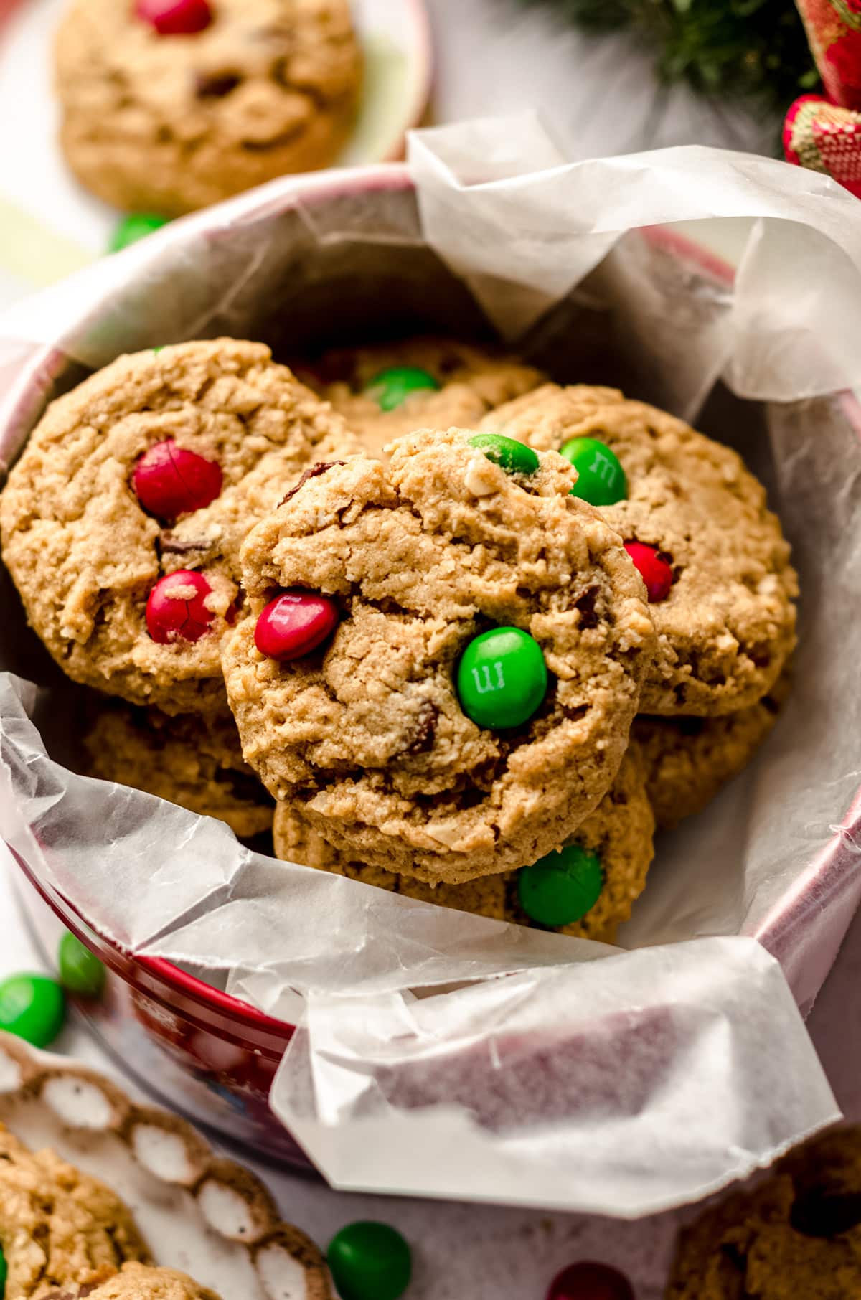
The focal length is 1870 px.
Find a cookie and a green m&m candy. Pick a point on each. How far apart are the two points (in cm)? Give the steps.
Cookie: at (414, 651), depth ≈ 24.5 cm
Green m&m candy: at (501, 679), depth ≈ 24.0 cm
Gap across the image ≈ 1.2 cm
Depth gap = 24.5 - 24.0 = 0.5 cm
Distance = sqrt(gap across the image^2 + depth gap^2) = sqrt(1.2^2 + 0.5^2) = 1.3 cm
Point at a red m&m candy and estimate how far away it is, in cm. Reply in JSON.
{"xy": [174, 480], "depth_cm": 26.9}
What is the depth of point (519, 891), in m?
0.267
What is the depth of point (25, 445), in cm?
27.9
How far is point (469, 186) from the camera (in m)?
0.291
